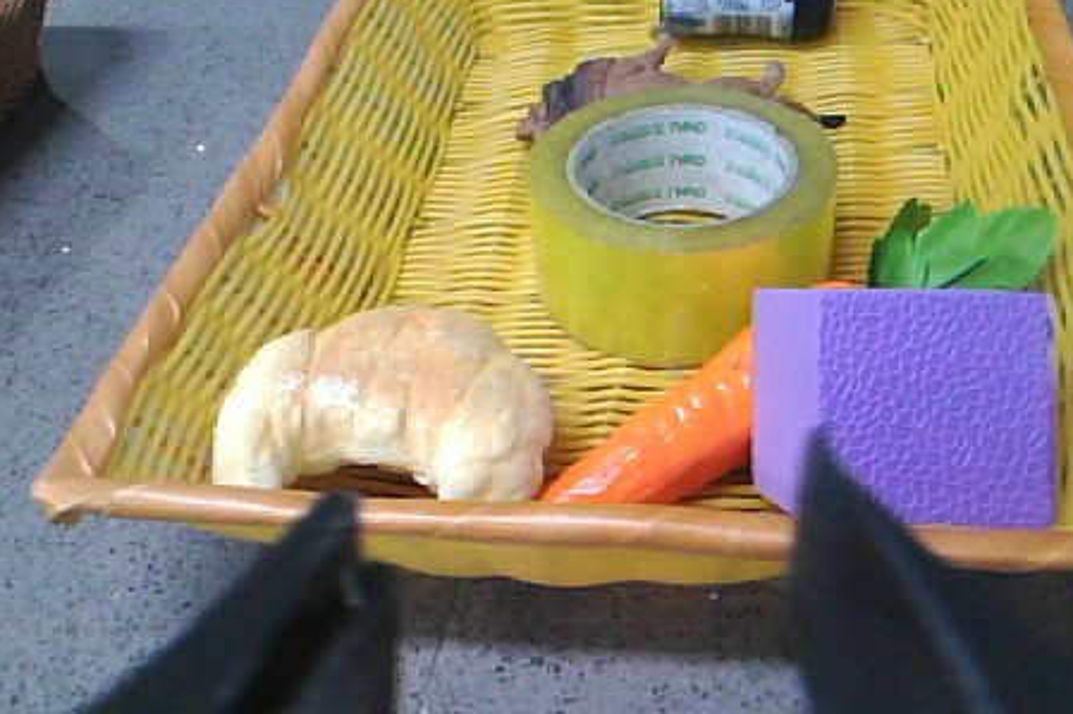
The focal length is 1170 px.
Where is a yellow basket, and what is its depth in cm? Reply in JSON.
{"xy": [381, 192], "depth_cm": 48.0}
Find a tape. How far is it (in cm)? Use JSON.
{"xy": [682, 201], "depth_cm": 47.2}
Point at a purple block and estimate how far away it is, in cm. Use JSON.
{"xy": [928, 383], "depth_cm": 29.0}
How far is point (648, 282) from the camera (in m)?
0.38
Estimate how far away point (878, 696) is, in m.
0.08
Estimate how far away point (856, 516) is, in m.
0.09
